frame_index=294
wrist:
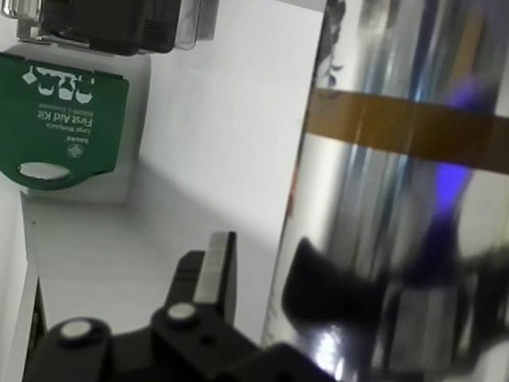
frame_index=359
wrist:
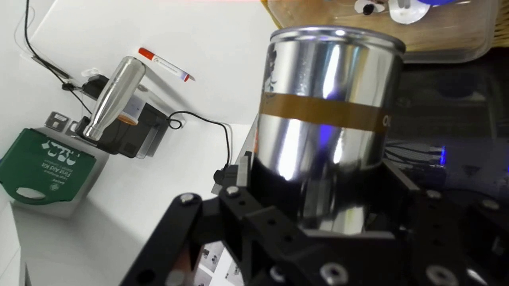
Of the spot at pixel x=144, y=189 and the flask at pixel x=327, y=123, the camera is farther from the spot at pixel x=144, y=189.
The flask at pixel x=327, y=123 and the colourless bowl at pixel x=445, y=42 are 0.218 m apart.
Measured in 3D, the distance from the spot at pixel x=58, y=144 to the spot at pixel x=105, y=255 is 0.657 m.
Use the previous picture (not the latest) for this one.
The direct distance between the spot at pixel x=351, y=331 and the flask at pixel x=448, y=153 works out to 0.045 m.
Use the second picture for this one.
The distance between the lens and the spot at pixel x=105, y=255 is 1.121 m.
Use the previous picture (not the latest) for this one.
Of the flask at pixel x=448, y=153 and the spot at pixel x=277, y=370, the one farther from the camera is the flask at pixel x=448, y=153.
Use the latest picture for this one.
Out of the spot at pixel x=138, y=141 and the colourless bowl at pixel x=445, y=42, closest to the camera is the colourless bowl at pixel x=445, y=42.
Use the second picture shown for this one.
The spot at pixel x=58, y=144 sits 1.397 m from the camera.
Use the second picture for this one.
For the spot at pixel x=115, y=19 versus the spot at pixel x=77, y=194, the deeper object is the spot at pixel x=77, y=194.
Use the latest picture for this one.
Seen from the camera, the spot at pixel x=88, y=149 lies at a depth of 1.559 m.
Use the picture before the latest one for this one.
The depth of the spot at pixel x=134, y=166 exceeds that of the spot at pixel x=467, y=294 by 1.561 m.
